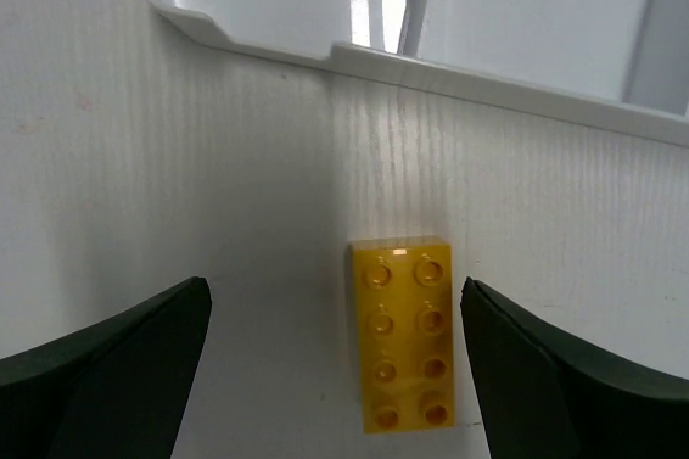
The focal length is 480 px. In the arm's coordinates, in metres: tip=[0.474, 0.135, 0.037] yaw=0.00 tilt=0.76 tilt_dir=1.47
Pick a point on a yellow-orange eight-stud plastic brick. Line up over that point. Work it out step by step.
Yellow-orange eight-stud plastic brick: pixel (403, 334)
Where the gripper would land: (331, 276)
Error right in the picture ~ 0.023 m
Error up in the picture ~ -0.015 m
Picture right, in the arm's axes = (cos(yaw), sin(yaw)) = (cos(0.00), sin(0.00)) = (1.000, 0.000)
Picture up, in the arm's axes = (-sin(yaw), cos(yaw)) = (0.000, 1.000)
Move = error right * picture right + error up * picture up = 0.023 * (1.000, 0.000) + (-0.015) * (0.000, 1.000) = (0.023, -0.015) m
New position = tip + move = (0.474, 0.135) + (0.023, -0.015) = (0.497, 0.120) m
Distance to move = sqrt(0.023**2 + (-0.015)**2) = 0.027 m
Lined up already (within 0.02 m)? 0.027 >= 0.02, so no
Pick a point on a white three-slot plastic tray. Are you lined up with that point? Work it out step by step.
White three-slot plastic tray: pixel (537, 96)
Where the gripper would land: (331, 276)
Error right in the picture ~ 0.060 m
Error up in the picture ~ 0.059 m
Picture right, in the arm's axes = (cos(yaw), sin(yaw)) = (cos(0.00), sin(0.00)) = (1.000, 0.000)
Picture up, in the arm's axes = (-sin(yaw), cos(yaw)) = (0.000, 1.000)
Move = error right * picture right + error up * picture up = 0.060 * (1.000, 0.000) + 0.059 * (0.000, 1.000) = (0.060, 0.059) m
New position = tip + move = (0.474, 0.135) + (0.060, 0.059) = (0.534, 0.194) m
Distance to move = sqrt(0.060**2 + 0.059**2) = 0.084 m
Lined up (within 0.02 m)? 0.084 >= 0.02, so no
